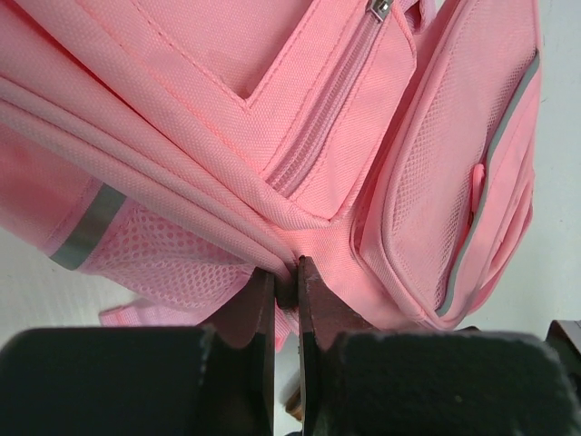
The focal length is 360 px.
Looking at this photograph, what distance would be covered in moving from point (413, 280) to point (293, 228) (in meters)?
0.093

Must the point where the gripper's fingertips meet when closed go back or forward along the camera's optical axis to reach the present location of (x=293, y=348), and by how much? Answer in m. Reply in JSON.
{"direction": "forward", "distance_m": 0.171}

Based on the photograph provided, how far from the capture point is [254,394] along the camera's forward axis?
0.061 m

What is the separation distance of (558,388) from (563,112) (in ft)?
1.825

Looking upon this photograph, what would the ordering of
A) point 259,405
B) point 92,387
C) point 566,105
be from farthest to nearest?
point 566,105, point 259,405, point 92,387

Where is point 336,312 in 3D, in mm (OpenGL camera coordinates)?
(9, -21, -87)

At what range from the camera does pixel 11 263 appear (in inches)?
8.60

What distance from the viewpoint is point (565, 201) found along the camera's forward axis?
49.5 centimetres

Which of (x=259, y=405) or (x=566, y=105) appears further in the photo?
(x=566, y=105)

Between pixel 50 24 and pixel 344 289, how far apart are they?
5.77 inches

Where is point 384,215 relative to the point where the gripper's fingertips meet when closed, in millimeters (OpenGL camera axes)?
(41, 22, -14)

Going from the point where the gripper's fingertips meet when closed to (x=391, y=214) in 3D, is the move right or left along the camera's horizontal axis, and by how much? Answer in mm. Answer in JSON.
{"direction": "right", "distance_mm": 45}

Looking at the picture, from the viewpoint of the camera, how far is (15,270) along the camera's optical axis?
0.220 meters

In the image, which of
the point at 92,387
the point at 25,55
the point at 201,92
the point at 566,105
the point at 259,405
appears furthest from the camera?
the point at 566,105

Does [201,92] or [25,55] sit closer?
[25,55]

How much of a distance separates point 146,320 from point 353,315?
0.215 m

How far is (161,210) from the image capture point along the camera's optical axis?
10.7cm

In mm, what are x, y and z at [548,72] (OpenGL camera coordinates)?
(299, 185, -427)

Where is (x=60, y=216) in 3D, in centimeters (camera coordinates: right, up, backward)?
(-8.0, 0.3, -11.8)

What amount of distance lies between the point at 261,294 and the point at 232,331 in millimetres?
26

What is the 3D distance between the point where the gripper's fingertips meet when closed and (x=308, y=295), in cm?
5.1

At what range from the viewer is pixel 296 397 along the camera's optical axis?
32.7 cm

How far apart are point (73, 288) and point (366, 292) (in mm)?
192

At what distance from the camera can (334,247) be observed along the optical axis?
0.536 ft

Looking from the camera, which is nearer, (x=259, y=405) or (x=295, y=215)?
(x=259, y=405)

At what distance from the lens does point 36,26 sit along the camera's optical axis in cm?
9.1

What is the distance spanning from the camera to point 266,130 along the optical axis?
0.416 feet
